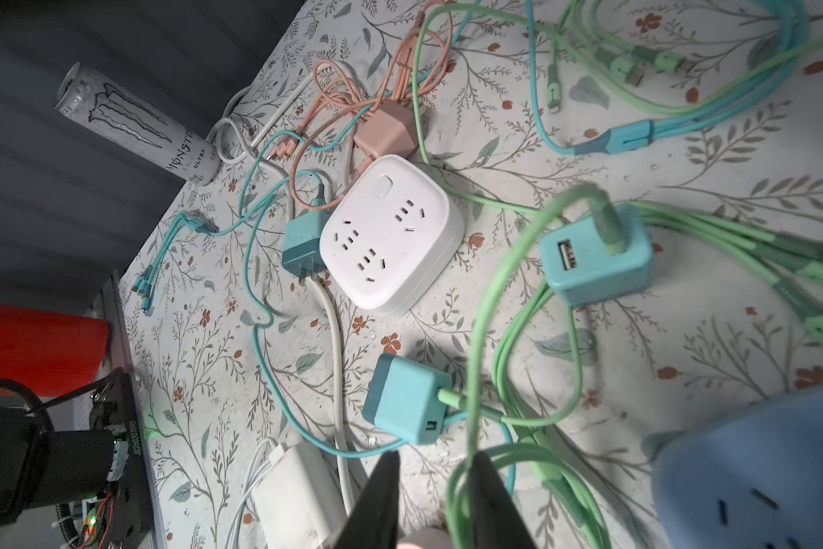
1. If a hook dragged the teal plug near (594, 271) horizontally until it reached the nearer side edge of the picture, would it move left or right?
Right.
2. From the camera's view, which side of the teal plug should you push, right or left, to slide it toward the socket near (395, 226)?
Right.
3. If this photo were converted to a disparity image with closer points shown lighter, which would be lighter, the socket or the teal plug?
The teal plug.
